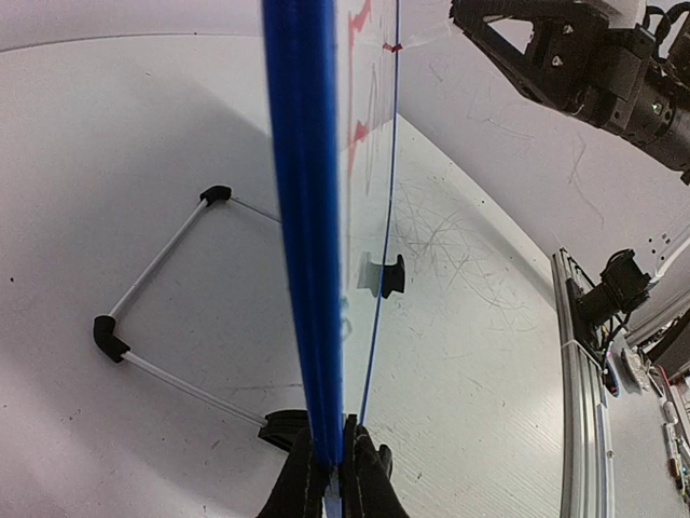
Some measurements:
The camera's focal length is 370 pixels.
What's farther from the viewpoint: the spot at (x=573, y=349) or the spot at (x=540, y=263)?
The spot at (x=540, y=263)
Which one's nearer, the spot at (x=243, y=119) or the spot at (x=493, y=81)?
The spot at (x=243, y=119)
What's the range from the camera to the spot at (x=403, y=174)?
Around 503mm
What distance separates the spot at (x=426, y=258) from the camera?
Around 386mm
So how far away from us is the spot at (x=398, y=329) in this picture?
Around 291mm
